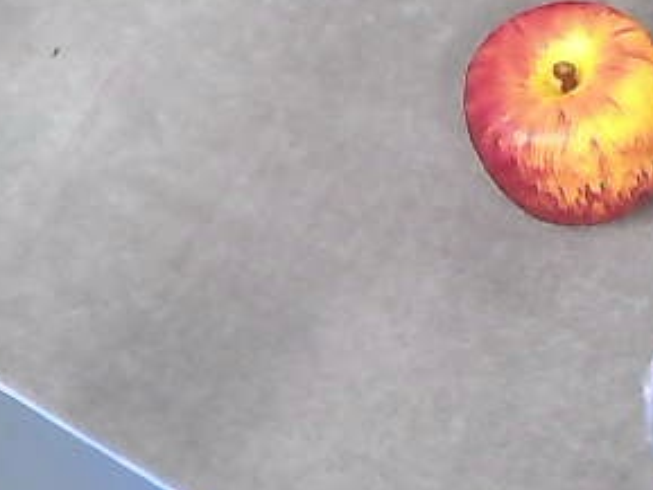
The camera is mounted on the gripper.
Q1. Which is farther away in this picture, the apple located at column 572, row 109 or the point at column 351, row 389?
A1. The point at column 351, row 389 is deeper.

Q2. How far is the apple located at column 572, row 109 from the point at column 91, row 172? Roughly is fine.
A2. Looks like 0.24 meters.

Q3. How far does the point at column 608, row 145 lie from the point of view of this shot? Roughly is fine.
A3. It's about 0.32 meters away.

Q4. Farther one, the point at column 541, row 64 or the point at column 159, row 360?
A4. The more distant is the point at column 159, row 360.

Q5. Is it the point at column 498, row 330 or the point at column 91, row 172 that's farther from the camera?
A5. The point at column 91, row 172 sits farther back.

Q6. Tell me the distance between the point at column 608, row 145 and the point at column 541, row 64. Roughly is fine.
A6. I get 0.04 meters.

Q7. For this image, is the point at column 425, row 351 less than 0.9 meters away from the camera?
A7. Yes.

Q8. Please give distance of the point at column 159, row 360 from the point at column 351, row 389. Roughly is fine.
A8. I get 0.09 meters.

